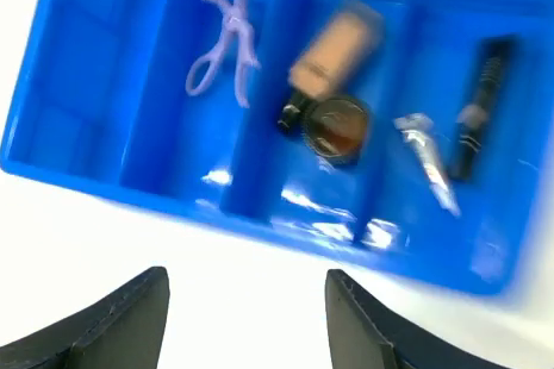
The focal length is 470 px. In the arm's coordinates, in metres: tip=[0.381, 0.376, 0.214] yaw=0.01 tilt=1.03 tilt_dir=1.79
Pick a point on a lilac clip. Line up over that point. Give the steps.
Lilac clip: at (235, 23)
Going straight down, the gripper lands at: (346, 278)
Gap right in the image ≈ -0.071 m
Gap up in the image ≈ 0.184 m
Image right, in the arm's axes = (cos(yaw), sin(yaw)) = (cos(0.01), sin(0.01)) = (1.000, 0.010)
Image up, in the arm's axes = (-sin(yaw), cos(yaw)) = (-0.010, 1.000)
Move = gap right * image right + gap up * image up = -0.071 * (1.000, 0.010) + 0.184 * (-0.010, 1.000) = (-0.073, 0.183) m
Goal = tip + move = (0.381, 0.376) + (-0.073, 0.183) = (0.308, 0.559) m
Distance to move = sqrt((-0.073)^2 + 0.183^2) = 0.197 m
Lined up before the move (within 0.02 m)? 0.197 >= 0.02, so no
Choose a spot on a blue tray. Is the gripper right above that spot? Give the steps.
Blue tray: at (105, 124)
Going straight down, the gripper lands at: (346, 278)
Gap right in the image ≈ -0.207 m
Gap up in the image ≈ 0.132 m
Image right, in the arm's axes = (cos(yaw), sin(yaw)) = (cos(0.01), sin(0.01)) = (1.000, 0.010)
Image up, in the arm's axes = (-sin(yaw), cos(yaw)) = (-0.010, 1.000)
Move = gap right * image right + gap up * image up = -0.207 * (1.000, 0.010) + 0.132 * (-0.010, 1.000) = (-0.208, 0.130) m
Goal = tip + move = (0.381, 0.376) + (-0.208, 0.130) = (0.173, 0.506) m
Distance to move = sqrt((-0.208)^2 + 0.130^2) = 0.245 m
Lined up (within 0.02 m)? 0.245 >= 0.02, so no
